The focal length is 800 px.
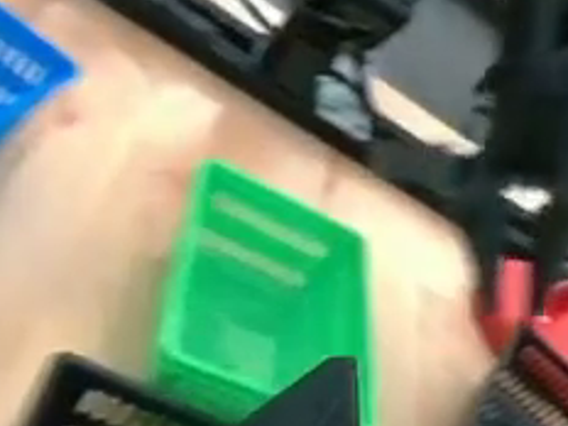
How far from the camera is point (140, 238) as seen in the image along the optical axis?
0.480 m

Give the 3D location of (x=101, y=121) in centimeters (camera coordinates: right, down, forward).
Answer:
(-11.2, -5.7, 53.3)

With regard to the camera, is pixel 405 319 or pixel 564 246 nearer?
pixel 564 246

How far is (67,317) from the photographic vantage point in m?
0.413

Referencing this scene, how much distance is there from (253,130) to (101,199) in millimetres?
175

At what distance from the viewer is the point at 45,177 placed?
472 mm

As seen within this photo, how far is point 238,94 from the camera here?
25.69 inches

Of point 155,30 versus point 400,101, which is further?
point 400,101

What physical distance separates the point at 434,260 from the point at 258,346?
9.05 inches

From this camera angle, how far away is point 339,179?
64.5cm

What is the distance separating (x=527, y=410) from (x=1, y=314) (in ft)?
1.182

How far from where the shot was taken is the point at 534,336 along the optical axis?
1.758ft

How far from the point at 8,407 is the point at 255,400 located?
0.106 m

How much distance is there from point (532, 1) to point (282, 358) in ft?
0.813

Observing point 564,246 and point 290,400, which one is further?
point 564,246

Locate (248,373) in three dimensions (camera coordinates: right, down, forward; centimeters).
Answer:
(-1.8, 8.9, 44.4)

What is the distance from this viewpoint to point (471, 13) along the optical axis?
4.303 metres

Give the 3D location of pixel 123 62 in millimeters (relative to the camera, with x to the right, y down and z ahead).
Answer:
(-109, -106, 594)

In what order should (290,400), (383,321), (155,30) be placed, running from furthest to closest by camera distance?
1. (155,30)
2. (383,321)
3. (290,400)

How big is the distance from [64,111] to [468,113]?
9.635ft

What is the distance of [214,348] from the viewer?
1.456 ft

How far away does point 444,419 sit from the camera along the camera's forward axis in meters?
0.506

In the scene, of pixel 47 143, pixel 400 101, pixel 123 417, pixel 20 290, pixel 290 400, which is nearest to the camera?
pixel 290 400
